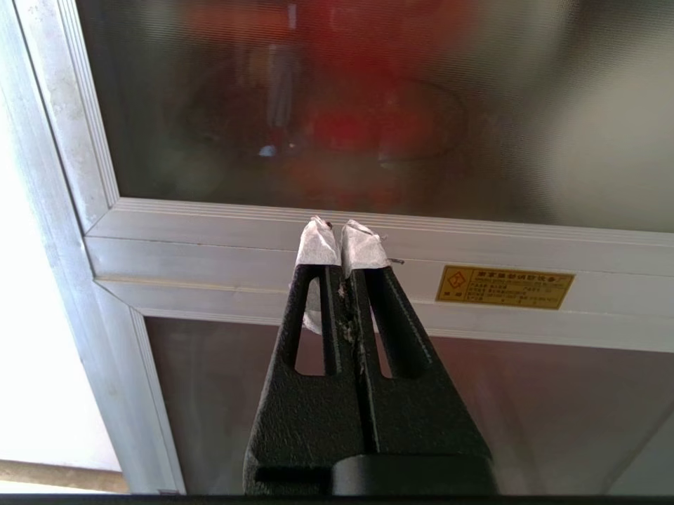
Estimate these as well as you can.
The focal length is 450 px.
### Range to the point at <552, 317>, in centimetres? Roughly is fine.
~35 cm

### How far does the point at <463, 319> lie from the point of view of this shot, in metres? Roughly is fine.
~0.35 m

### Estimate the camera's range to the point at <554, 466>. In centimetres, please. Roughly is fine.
~48 cm

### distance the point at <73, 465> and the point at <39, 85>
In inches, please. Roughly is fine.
~38 in

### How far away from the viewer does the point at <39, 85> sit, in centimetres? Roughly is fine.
~25 cm

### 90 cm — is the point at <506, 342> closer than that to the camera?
yes

